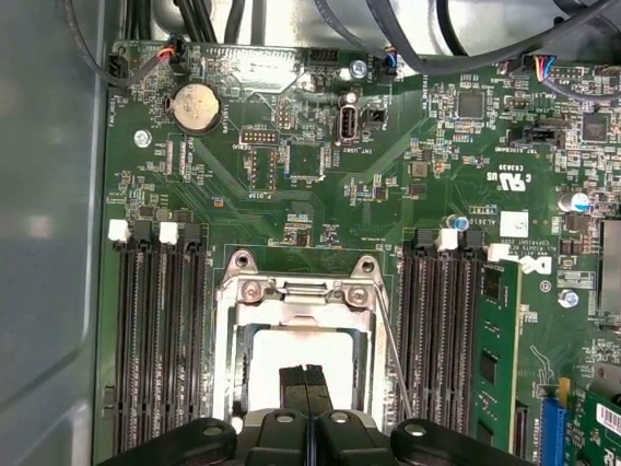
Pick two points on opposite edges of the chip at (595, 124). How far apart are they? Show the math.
True size ≈ 1.3 cm
Opposite edges: (595, 113), (595, 141)
Apparent size = 141 - 113 = 28 px
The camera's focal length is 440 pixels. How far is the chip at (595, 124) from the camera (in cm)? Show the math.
Distance from the camera = focal length * true size / apparent size = 440 * 1.3 / 28 = 20.4 cm
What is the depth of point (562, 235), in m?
0.195
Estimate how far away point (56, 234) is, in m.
0.157
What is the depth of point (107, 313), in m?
0.189
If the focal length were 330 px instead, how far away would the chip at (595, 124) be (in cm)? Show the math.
Distance from the camera = focal length * true size / apparent size = 330 * 1.3 / 28 = 15.3 cm
